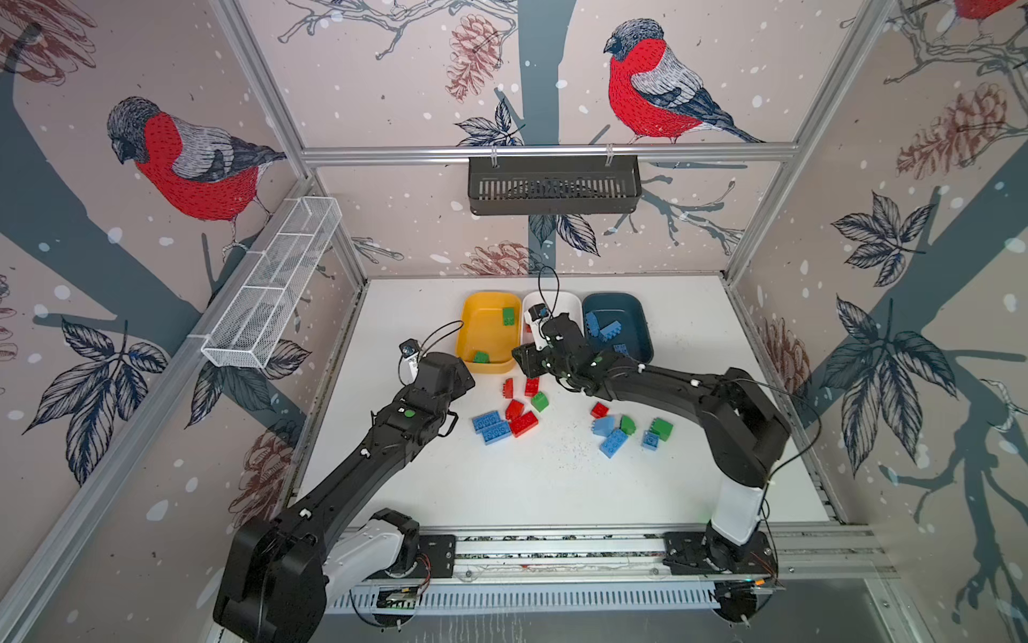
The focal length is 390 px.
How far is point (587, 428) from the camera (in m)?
0.911
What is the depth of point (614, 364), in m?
0.662
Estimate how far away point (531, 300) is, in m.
1.096
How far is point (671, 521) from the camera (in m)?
0.801
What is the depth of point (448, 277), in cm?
127.3
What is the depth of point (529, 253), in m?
1.219
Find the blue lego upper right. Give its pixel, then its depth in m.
(593, 324), 1.072 m
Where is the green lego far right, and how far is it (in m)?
(657, 425), 0.895 m
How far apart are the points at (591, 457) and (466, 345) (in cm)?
42.8
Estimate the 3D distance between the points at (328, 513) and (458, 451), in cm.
45.7
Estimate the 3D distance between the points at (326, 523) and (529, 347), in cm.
45.5
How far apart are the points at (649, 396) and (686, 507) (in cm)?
38.4
